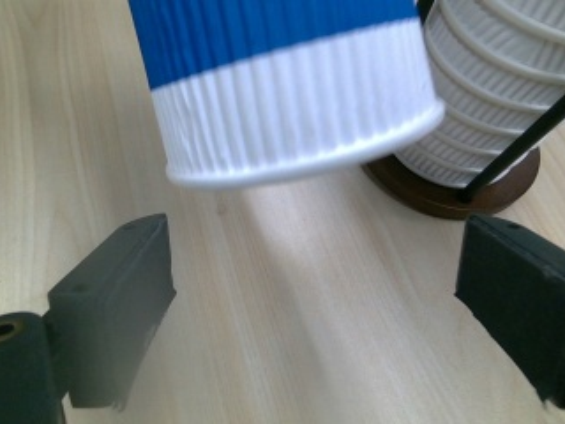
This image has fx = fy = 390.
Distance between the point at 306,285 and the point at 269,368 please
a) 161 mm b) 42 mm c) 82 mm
b

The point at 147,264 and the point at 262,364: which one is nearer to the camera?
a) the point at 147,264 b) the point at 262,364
a

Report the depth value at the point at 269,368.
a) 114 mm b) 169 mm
b

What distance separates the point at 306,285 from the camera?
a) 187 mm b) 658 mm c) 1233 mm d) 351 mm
a

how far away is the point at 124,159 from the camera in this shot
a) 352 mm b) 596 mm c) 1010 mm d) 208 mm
d

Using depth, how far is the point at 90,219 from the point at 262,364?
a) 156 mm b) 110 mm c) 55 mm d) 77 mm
b

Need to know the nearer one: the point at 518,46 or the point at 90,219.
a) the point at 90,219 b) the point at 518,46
b

